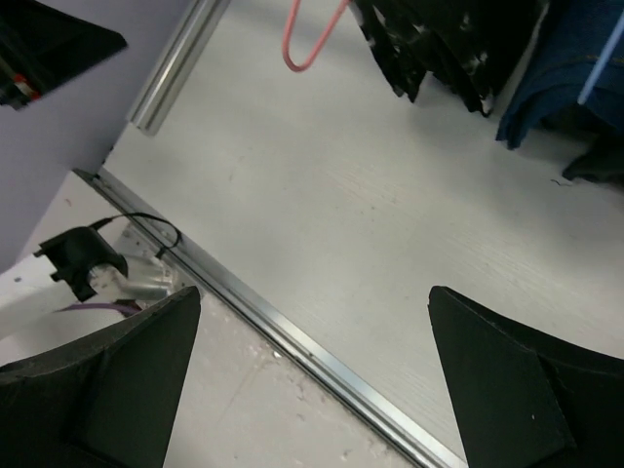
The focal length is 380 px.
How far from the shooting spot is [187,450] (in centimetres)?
52.8

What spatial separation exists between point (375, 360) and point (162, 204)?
16.56 inches

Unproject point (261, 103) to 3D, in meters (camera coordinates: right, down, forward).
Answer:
(-0.086, -0.208, 0.600)

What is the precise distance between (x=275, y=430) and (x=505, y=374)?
46.6cm

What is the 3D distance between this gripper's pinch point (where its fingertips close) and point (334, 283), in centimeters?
35.6

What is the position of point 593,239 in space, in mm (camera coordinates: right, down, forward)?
(297, 3, 407)

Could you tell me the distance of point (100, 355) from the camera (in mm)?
83

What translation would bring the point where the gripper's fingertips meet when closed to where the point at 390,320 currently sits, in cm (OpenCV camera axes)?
(9.2, 7.9, 31.9)

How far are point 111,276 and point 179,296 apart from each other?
1.347 feet

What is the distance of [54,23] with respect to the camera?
28.9 centimetres

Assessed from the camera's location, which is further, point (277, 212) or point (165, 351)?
point (277, 212)

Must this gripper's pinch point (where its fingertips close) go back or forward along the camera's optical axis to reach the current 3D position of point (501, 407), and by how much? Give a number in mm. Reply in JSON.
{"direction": "back", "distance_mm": 57}

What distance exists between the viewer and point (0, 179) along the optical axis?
0.63 metres

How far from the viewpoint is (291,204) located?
0.55 m

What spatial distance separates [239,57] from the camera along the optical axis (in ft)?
2.08

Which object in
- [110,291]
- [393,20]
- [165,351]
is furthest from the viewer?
[110,291]

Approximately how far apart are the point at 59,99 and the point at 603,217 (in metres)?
0.80

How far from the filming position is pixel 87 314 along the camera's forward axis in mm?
637

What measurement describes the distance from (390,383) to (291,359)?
0.13 metres

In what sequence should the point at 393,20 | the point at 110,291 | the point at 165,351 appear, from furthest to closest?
the point at 110,291
the point at 393,20
the point at 165,351

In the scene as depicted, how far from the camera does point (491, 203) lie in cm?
45.1

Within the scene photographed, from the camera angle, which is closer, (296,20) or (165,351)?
(165,351)

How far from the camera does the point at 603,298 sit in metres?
0.39

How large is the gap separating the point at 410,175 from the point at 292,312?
237mm

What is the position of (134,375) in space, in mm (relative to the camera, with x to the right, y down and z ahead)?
(-46, 35, 96)

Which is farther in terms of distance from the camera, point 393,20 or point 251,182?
point 251,182

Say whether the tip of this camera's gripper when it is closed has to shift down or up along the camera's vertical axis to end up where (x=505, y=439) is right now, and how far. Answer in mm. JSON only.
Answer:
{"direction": "down", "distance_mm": 25}
